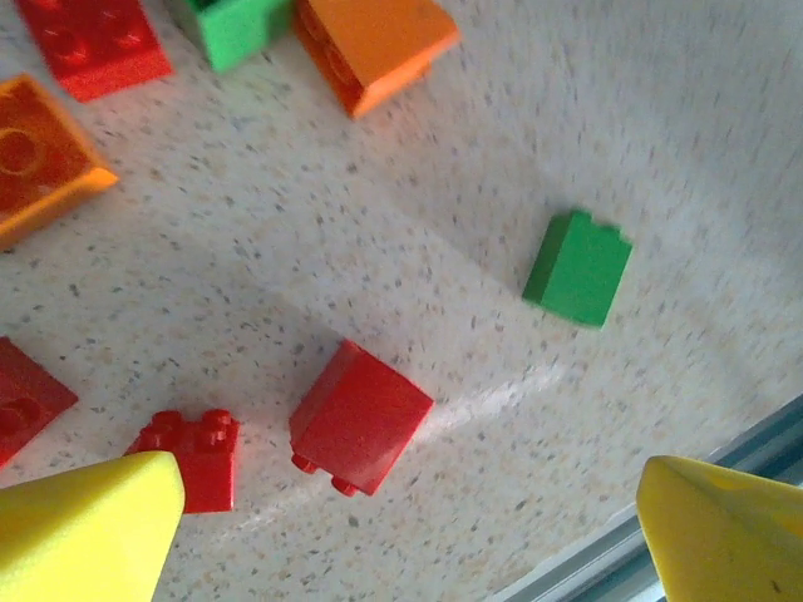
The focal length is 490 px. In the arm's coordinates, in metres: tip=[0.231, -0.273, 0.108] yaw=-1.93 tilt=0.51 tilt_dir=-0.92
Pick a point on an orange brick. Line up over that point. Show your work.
Orange brick: pixel (52, 168)
Spot straight below the gripper: (351, 397)
Offset right in the picture ≈ -0.086 m
Offset up in the picture ≈ 0.070 m
Picture right, in the arm's axes = (cos(yaw), sin(yaw)) = (cos(-1.93), sin(-1.93)) = (-0.352, -0.936)
Picture up, in the arm's axes = (-sin(yaw), cos(yaw)) = (0.936, -0.352)
Move = offset right × picture right + offset up × picture up = -0.086 × (-0.352, -0.936) + 0.070 × (0.936, -0.352) = (0.096, 0.056) m
Goal = tip + move = (0.231, -0.273) + (0.096, 0.056) = (0.327, -0.217) m
Distance to move = √(0.096² + 0.056²) = 0.111 m
Lined up before moving (within 0.02 m)? 0.111 ≥ 0.02, so no
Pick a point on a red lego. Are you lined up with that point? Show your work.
Red lego: pixel (360, 413)
Spot straight below the gripper: (351, 397)
Offset right in the picture ≈ 0.003 m
Offset up in the picture ≈ -0.005 m
Picture right, in the arm's axes = (cos(yaw), sin(yaw)) = (cos(-1.93), sin(-1.93)) = (-0.352, -0.936)
Picture up, in the arm's axes = (-sin(yaw), cos(yaw)) = (0.936, -0.352)
Move = offset right × picture right + offset up × picture up = 0.003 × (-0.352, -0.936) + (-0.005) × (0.936, -0.352) = (-0.006, -0.001) m
Goal = tip + move = (0.231, -0.273) + (-0.006, -0.001) = (0.225, -0.274) m
Distance to move = √((-0.006)² + (-0.001)²) = 0.006 m
Lined up (within 0.02 m)? 0.006 < 0.02, so yes
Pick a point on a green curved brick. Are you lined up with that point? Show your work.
Green curved brick: pixel (581, 260)
Spot straight below the gripper: (351, 397)
Offset right in the picture ≈ 0.094 m
Offset up in the picture ≈ 0.046 m
Picture right, in the arm's axes = (cos(yaw), sin(yaw)) = (cos(-1.93), sin(-1.93)) = (-0.352, -0.936)
Picture up, in the arm's axes = (-sin(yaw), cos(yaw)) = (0.936, -0.352)
Move = offset right × picture right + offset up × picture up = 0.094 × (-0.352, -0.936) + 0.046 × (0.936, -0.352) = (0.010, -0.104) m
Goal = tip + move = (0.231, -0.273) + (0.010, -0.104) = (0.241, -0.377) m
Distance to move = √(0.010² + (-0.104)²) = 0.104 m
Lined up (within 0.02 m)? 0.104 ≥ 0.02, so no
